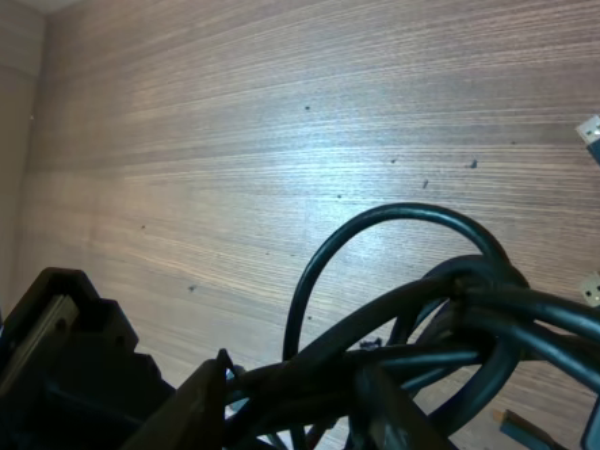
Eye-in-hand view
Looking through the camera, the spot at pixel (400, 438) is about 6.4 cm away.
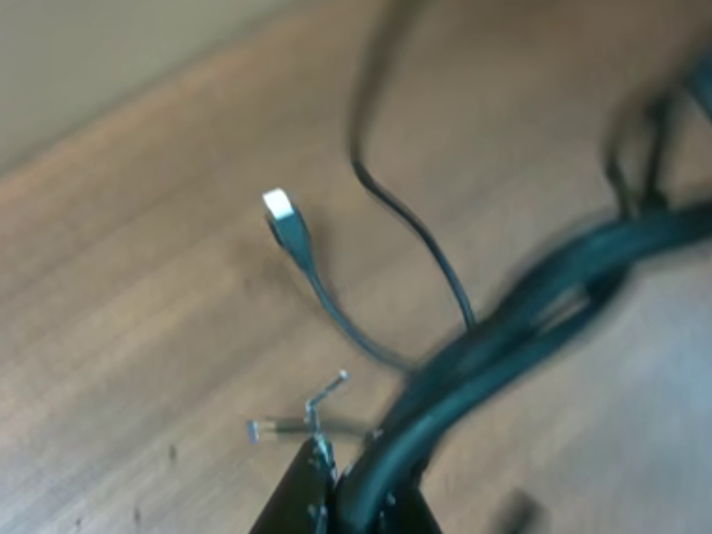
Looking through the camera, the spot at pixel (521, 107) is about 45.1 cm away.
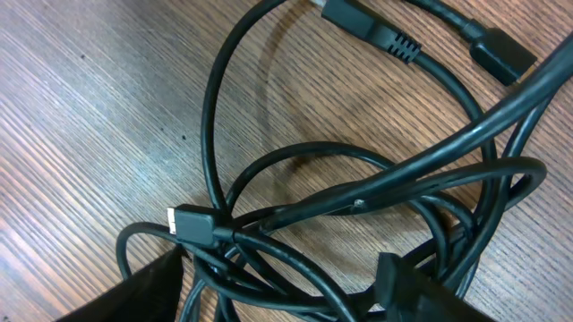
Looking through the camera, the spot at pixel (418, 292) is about 7.0 cm away.
